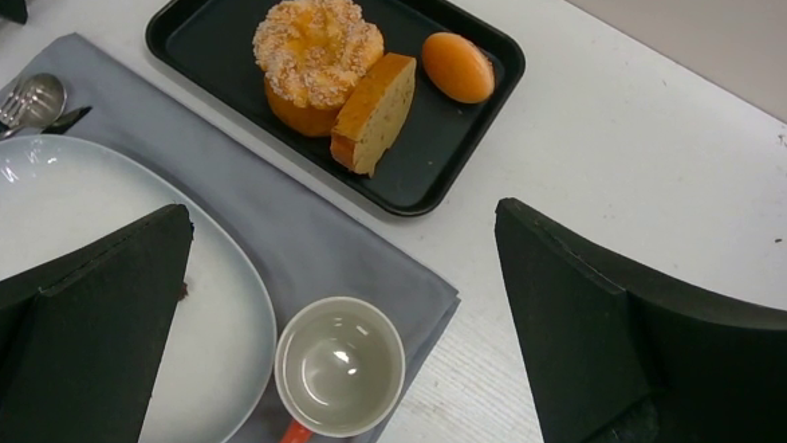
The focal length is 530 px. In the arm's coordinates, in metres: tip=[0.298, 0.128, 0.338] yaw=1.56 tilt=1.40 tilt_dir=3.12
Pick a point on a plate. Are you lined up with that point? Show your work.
Plate: at (31, 200)
Spot straight below the gripper: (318, 359)
Gap right in the picture ~ -0.248 m
Gap up in the picture ~ 0.125 m
Picture right, in the arm's axes = (cos(yaw), sin(yaw)) = (cos(1.56), sin(1.56)) = (0.011, 1.000)
Picture up, in the arm's axes = (-sin(yaw), cos(yaw)) = (-1.000, 0.011)
Move = gap right * picture right + gap up * picture up = -0.248 * (0.011, 1.000) + 0.125 * (-1.000, 0.011) = (-0.128, -0.247) m
Target = tip + move = (0.298, 0.128) + (-0.128, -0.247) = (0.170, -0.119) m
Distance to move = sqrt((-0.128)**2 + (-0.247)**2) = 0.278 m
Lined up (within 0.02 m)? 0.278 >= 0.02, so no
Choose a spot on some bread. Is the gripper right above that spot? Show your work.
Bread: at (372, 120)
Spot straight below the gripper: (318, 359)
Gap right in the picture ~ 0.037 m
Gap up in the picture ~ 0.176 m
Picture right, in the arm's axes = (cos(yaw), sin(yaw)) = (cos(1.56), sin(1.56)) = (0.011, 1.000)
Picture up, in the arm's axes = (-sin(yaw), cos(yaw)) = (-1.000, 0.011)
Move = gap right * picture right + gap up * picture up = 0.037 * (0.011, 1.000) + 0.176 * (-1.000, 0.011) = (-0.176, 0.039) m
Target = tip + move = (0.298, 0.128) + (-0.176, 0.039) = (0.122, 0.167) m
Distance to move = sqrt((-0.176)**2 + 0.039**2) = 0.180 m
Lined up (within 0.02 m)? 0.180 >= 0.02, so no
